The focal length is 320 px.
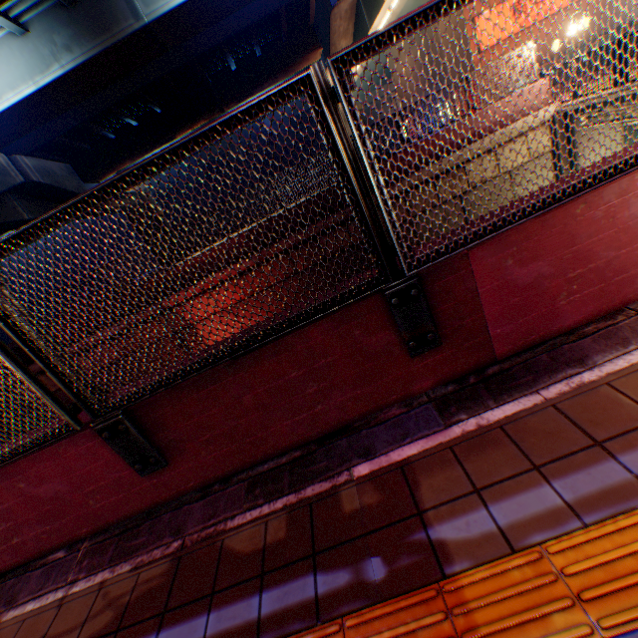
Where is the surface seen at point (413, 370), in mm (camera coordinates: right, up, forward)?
(727, -396, 2463)

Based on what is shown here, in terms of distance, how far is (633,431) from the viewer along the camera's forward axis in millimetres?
1709

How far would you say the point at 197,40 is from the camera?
53.1ft

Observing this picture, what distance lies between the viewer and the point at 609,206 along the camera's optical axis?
6.86 feet

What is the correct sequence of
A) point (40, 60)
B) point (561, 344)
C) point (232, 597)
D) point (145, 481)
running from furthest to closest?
point (40, 60)
point (145, 481)
point (561, 344)
point (232, 597)

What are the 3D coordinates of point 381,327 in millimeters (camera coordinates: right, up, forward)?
(449, -61, 2297)

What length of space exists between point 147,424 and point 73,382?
612 mm

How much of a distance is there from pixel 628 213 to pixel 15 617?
212 inches

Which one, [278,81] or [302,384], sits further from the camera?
[278,81]

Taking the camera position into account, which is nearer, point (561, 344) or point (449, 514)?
point (449, 514)

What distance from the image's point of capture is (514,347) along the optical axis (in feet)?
8.06

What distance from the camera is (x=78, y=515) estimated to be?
109 inches

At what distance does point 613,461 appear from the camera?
5.36 feet

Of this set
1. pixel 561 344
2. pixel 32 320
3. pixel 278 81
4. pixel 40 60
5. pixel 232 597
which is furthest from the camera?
pixel 278 81

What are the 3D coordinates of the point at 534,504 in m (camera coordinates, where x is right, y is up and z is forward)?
(1.10, -0.95, 1.62)

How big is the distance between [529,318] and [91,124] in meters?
24.2

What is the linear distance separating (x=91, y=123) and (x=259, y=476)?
23.6m

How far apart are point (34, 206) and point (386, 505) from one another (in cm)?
2465

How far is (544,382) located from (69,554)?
4.08 metres

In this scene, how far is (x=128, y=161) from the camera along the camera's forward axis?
2184 cm

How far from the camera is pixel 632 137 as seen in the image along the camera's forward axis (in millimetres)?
11500

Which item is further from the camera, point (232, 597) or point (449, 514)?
point (232, 597)

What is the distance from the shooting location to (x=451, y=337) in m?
2.38
